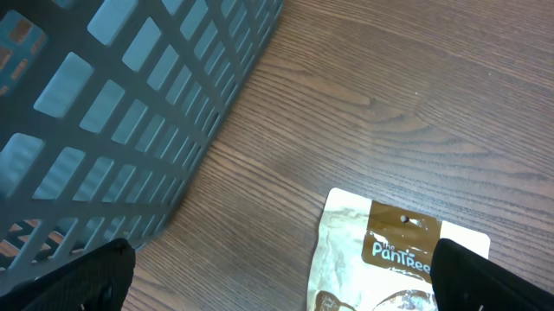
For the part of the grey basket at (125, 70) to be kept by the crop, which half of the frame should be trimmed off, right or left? Right.
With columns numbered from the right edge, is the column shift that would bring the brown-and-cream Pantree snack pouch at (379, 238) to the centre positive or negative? Positive.
